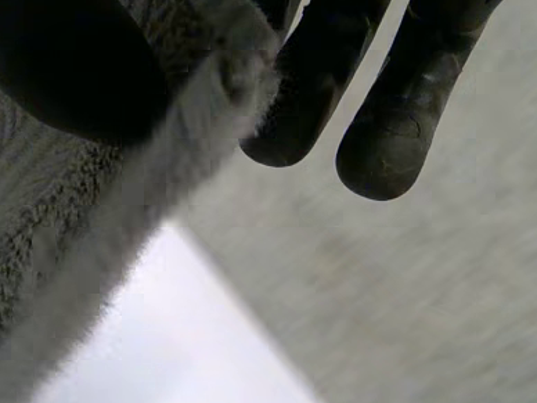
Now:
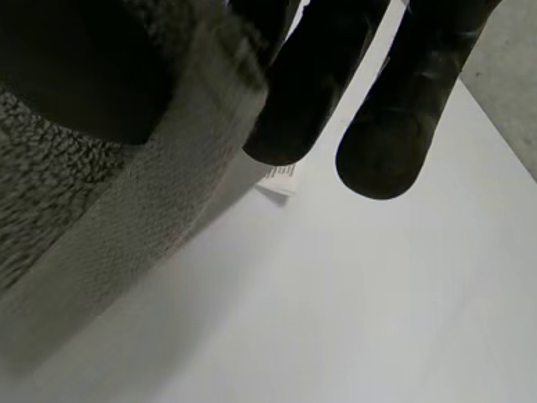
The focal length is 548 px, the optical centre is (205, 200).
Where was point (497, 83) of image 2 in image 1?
[273, 313]
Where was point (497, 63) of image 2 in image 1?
[271, 297]
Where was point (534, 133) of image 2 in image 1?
[306, 353]
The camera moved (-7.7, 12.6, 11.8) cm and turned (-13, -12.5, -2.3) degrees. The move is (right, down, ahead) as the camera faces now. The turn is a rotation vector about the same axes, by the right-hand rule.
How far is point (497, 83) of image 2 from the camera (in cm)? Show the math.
In image 1: (273, 313)
Lens distortion: small
Without the rotation = (273, 313) rotated by (13, 12.5, 2.3) degrees = (395, 194)
Parallax in y = 194 - 83 = 111 px
Pixels from centre = 194 - 200 = -6 px
Depth = (focal length * move down - pixels from centre * move ahead) / parallax = (548 * 12.6 - (-6) * 11.8) / 111 = (6904.8 - (-70.8)) / 111 = 6975.6 / 111 = 62.8 cm
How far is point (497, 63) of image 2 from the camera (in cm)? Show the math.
In image 1: (271, 297)
Lens distortion: small
Without the rotation = (271, 297) rotated by (13, 12.5, 2.3) degrees = (394, 178)
Parallax in y = 178 - 63 = 115 px
Pixels from centre = 178 - 200 = -22 px
Depth = (focal length * move down - pixels from centre * move ahead) / parallax = (548 * 12.6 - (-22) * 11.8) / 115 = (6904.8 - (-259.6)) / 115 = 7164.4 / 115 = 62.3 cm
